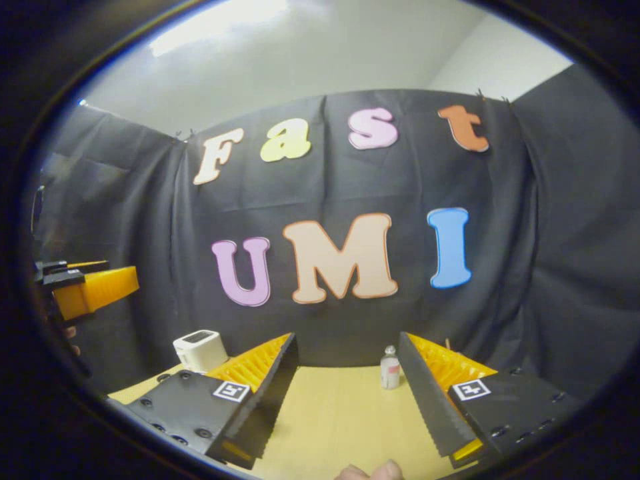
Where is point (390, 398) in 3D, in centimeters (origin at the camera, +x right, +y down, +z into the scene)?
(18.9, 54.5, 44.9)

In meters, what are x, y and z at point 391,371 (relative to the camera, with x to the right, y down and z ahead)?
(0.191, 0.434, 0.485)

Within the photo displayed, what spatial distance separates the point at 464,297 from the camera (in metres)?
0.602

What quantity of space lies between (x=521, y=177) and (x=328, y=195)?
834 mm

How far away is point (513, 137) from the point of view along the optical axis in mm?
573

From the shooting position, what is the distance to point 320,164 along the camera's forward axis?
0.760 meters

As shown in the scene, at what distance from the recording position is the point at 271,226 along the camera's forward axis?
769 mm

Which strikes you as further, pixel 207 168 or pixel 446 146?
pixel 207 168

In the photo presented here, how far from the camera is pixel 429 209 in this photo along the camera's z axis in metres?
0.657

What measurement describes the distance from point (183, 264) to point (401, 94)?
1.328 metres

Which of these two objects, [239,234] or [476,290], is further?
[239,234]

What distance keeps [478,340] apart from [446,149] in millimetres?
878

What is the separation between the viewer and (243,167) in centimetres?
82.6

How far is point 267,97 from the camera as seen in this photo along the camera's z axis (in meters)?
1.105

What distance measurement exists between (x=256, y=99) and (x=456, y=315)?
177.8 centimetres

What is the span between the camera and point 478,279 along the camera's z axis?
593mm

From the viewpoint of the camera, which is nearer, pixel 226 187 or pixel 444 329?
pixel 444 329

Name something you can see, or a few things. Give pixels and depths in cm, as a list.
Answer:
- small bottle (389, 367): 49.0 cm
